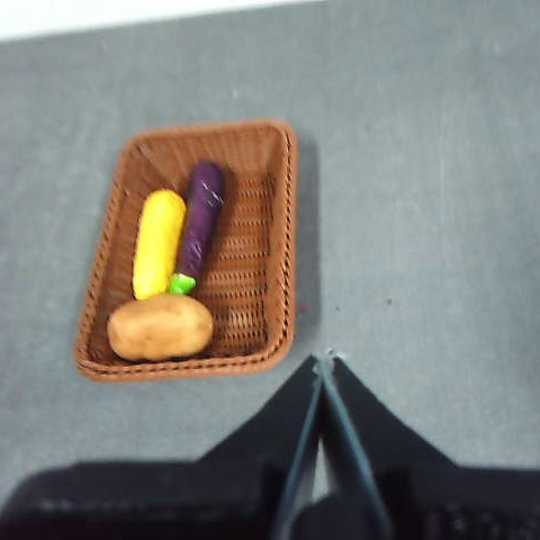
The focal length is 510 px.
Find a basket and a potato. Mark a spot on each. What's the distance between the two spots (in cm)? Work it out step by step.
Basket: at (245, 284), depth ≈ 52.7 cm
Potato: at (163, 326), depth ≈ 44.2 cm
Difference in the image plane ≈ 6.7 cm
Depth difference = 52.7 − 44.2 = 8.5 cm
Distance = √(difference in the image plane² + depth difference²) = √(6.7² + 8.5²) = 10.8 cm
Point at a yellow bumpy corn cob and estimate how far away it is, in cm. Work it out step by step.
Pixel: (163, 210)
Edge pixels: (136, 240), (177, 249)
Apparent size = √((177 − 136)² + (249 − 240)²) = 42 px
True size ≈ 4.0 cm
Distance = focal length × true size ÷ apparent size = 510 × 4.0 ÷ 42 = 48.6 cm
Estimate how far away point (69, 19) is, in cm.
75.8
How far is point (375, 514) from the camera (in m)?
0.073
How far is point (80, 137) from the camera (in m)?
0.654
